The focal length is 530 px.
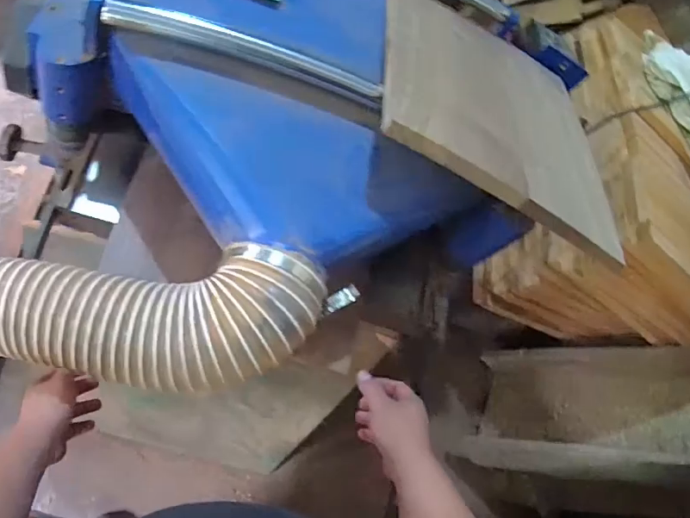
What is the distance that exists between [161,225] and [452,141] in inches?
14.33

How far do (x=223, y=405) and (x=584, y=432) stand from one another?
108.2cm

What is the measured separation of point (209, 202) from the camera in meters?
0.53

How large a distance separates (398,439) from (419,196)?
0.27 metres

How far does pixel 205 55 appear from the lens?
541 mm

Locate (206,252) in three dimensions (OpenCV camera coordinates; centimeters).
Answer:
(-17.1, -1.0, 64.6)

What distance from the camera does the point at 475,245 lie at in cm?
77.3

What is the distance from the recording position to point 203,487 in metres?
1.31

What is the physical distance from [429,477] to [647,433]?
118.5cm

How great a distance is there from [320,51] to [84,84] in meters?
0.29

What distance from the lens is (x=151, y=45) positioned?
1.760ft

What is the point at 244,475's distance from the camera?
1.30 metres

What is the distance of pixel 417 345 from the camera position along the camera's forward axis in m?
1.76

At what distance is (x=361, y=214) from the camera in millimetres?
552

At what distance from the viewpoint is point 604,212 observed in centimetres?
62.8

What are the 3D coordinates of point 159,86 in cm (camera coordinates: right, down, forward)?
(-18.6, -19.3, 53.0)

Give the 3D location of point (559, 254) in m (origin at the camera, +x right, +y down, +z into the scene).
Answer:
(0.518, -0.033, 1.208)
